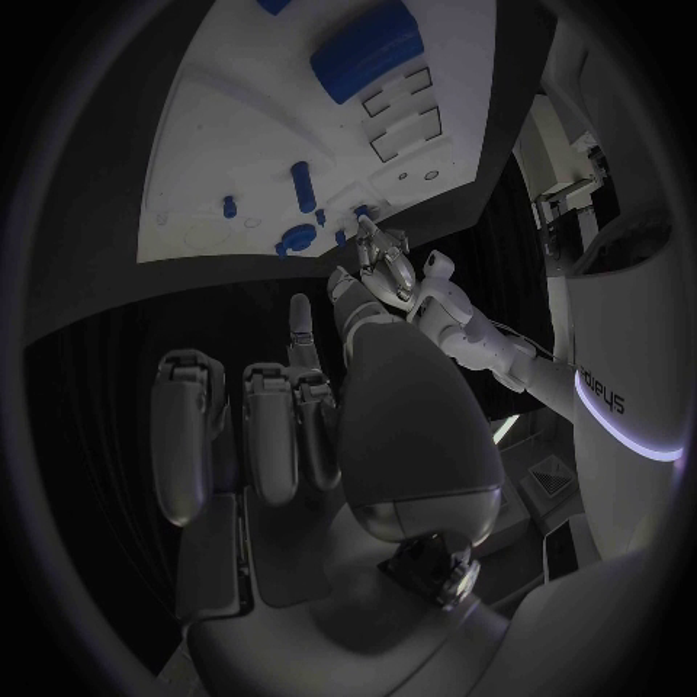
point (238, 159) distance from lens: 11 centimetres
point (388, 166) distance from lens: 20 centimetres
point (369, 141) observed depth: 13 centimetres
true distance point (238, 159) to point (468, 217): 62 centimetres
depth order point (469, 174) vs point (491, 384) - farther: point (491, 384)
depth order point (336, 164) vs point (468, 217) - farther: point (468, 217)
distance between point (491, 384) and point (336, 164): 137 centimetres
